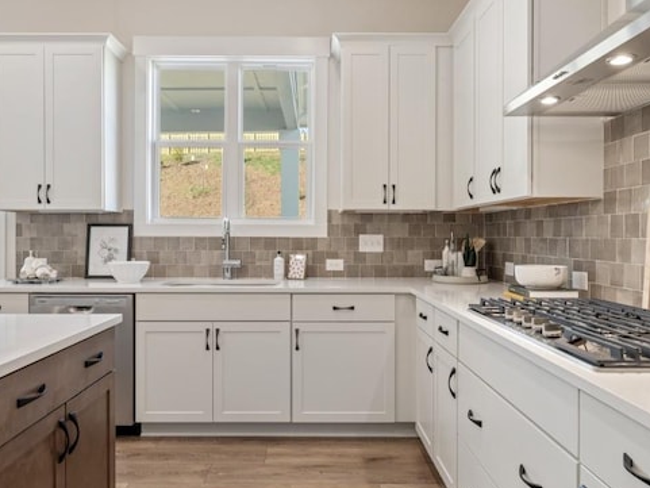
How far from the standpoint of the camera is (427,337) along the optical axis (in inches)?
117

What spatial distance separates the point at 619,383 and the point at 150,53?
3.63m

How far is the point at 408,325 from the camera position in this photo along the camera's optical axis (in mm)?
3329

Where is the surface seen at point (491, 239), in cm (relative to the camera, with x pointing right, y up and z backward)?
(114, 3, -384)

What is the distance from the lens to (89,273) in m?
3.85

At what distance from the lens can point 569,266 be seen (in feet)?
8.82

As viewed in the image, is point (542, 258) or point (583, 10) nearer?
point (583, 10)

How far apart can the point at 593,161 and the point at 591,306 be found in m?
0.71

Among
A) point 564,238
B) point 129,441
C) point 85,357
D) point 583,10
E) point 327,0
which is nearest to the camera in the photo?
point 85,357

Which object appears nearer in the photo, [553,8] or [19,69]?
[553,8]

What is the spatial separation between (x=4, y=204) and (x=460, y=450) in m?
3.14

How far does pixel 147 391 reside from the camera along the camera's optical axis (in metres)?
3.32

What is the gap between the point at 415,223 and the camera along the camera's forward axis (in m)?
3.92

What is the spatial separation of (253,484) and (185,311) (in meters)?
1.08

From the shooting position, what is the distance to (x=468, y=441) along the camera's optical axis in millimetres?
2181

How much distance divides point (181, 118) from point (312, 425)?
7.61 ft

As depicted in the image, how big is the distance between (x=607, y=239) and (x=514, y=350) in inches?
41.4

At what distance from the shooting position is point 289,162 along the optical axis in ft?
13.2

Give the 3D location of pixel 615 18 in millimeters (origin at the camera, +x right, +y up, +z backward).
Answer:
(1156, 899, -2231)

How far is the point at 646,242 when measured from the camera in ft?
6.82

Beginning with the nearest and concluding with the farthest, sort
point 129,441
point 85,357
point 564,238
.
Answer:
point 85,357, point 564,238, point 129,441

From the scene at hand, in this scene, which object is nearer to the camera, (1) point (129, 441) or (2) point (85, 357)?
(2) point (85, 357)

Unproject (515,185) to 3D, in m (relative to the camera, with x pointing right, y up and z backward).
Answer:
(0.86, 0.26, -2.54)
